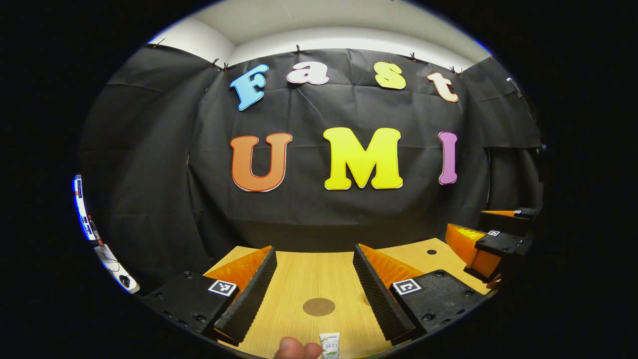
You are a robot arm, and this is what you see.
What distance is pixel (252, 247) from the camera at?
A) 85cm B) 127cm C) 56cm
Answer: C
What distance is the desk at pixel (298, 279) from the camera at?
A) 5cm B) 38cm C) 19cm D) 10cm
Answer: B
What distance is pixel (275, 77) from the camera at?
A) 121cm B) 74cm C) 200cm
Answer: B
What distance is pixel (209, 260) from the camera at?
A) 20cm B) 57cm C) 34cm
Answer: B
What distance is pixel (328, 134) from the camera at?
A) 139cm B) 207cm C) 63cm D) 94cm
Answer: C
What distance is pixel (401, 261) from the camera at?
A) 67cm B) 47cm C) 33cm D) 96cm
Answer: B
Looking at this photo, what's the depth of pixel (402, 139)?
A) 100cm B) 156cm C) 64cm
Answer: C
How far do you reckon the desk at pixel (298, 279) is from pixel (401, 261)?
A) 38cm B) 10cm C) 19cm D) 73cm
Answer: A
